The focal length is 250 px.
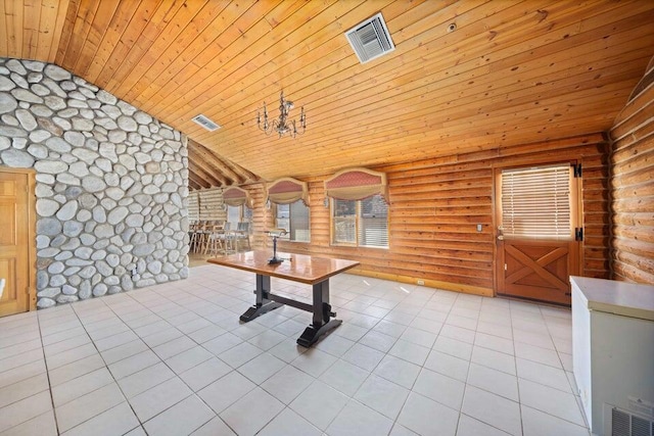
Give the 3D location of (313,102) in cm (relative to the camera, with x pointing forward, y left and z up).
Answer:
(350, 19, 162)

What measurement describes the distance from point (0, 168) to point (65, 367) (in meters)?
3.02

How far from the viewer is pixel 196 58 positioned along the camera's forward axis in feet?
10.1

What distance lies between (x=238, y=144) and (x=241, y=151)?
289mm

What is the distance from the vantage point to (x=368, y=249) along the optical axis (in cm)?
530

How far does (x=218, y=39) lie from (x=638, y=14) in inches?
146

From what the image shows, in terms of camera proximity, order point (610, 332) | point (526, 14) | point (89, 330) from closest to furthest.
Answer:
point (610, 332) → point (526, 14) → point (89, 330)

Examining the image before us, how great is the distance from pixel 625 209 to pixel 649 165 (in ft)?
2.17

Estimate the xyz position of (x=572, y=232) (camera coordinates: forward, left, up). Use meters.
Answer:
(3.44, -3.40, -0.20)

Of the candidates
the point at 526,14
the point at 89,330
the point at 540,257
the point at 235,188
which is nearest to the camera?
the point at 526,14

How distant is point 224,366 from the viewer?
226 cm

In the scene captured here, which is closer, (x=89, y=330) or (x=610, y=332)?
(x=610, y=332)

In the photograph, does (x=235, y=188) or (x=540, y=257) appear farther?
(x=235, y=188)

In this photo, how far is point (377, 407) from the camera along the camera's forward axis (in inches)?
70.1

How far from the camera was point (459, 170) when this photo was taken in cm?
417

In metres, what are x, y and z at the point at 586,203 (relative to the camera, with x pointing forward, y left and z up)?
(3.31, -3.45, 0.19)

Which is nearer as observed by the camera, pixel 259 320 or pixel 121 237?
pixel 259 320

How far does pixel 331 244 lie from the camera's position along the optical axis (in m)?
5.87

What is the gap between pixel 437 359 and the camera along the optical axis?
2.35m

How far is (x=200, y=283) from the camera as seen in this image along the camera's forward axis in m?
4.86

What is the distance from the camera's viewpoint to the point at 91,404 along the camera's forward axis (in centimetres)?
181

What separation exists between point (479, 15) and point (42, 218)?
5.93m

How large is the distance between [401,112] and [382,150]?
42.0 inches
